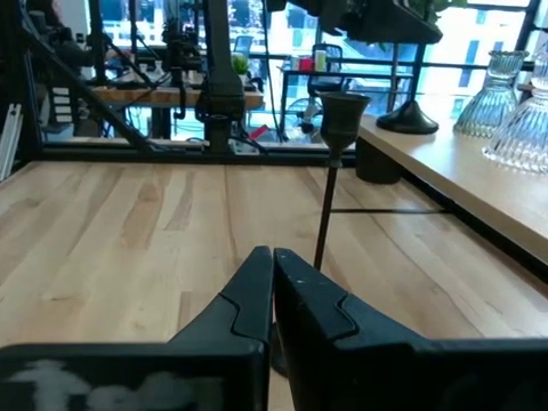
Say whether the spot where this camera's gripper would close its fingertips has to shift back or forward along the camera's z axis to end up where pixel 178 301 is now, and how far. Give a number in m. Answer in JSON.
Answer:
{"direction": "forward", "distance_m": 0.240}

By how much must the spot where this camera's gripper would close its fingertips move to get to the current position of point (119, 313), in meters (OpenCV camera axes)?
(-0.143, 0.080, 0.216)

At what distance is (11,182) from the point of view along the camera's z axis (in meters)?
0.58

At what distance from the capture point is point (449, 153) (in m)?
0.36

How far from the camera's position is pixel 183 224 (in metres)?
0.50

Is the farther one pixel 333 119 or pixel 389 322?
pixel 333 119

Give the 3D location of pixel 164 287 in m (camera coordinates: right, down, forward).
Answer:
(-0.111, 0.083, 0.368)

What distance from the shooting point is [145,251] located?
1.394 feet

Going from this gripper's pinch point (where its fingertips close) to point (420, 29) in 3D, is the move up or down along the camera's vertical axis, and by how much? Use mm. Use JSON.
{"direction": "up", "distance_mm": 202}

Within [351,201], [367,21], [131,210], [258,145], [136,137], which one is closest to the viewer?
[367,21]

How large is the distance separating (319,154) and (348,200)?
0.692ft

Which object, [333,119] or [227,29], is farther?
[227,29]

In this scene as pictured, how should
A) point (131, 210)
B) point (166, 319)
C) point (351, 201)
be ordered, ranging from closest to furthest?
point (166, 319)
point (131, 210)
point (351, 201)

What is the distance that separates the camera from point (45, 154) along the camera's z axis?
2.237 feet

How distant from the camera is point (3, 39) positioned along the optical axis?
582 millimetres

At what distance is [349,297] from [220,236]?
0.41m

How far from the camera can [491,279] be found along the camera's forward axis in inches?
17.31

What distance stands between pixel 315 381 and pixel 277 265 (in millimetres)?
30

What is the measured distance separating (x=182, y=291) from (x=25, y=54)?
0.54 m

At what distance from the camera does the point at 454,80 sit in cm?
372.9

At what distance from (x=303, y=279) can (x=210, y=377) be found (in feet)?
0.17

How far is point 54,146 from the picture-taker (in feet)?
2.32

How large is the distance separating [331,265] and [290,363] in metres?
0.36

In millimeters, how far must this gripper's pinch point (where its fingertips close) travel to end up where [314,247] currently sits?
368

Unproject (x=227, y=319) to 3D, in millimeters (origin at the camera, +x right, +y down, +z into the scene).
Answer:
(-8, 20, 64)

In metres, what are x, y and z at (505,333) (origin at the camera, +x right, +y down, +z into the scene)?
(0.211, 0.118, 0.353)

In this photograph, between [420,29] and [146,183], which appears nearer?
[420,29]
